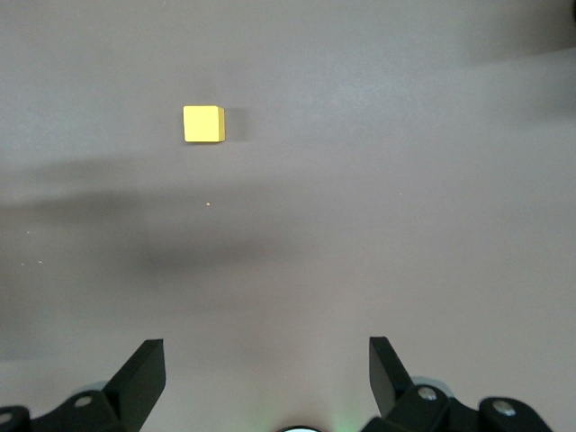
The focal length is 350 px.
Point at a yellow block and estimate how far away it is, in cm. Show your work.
Pixel: (204, 122)
Endpoints: (204, 105), (204, 142)
Size in pixels = 142 - 105 = 37 px
Real size ≈ 5.1 cm
Distance from the camera = focal length × real size / size in pixels = 350 × 5.1 / 37 = 48.2 cm
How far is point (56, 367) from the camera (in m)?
0.649
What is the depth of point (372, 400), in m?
0.654
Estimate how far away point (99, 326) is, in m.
0.627
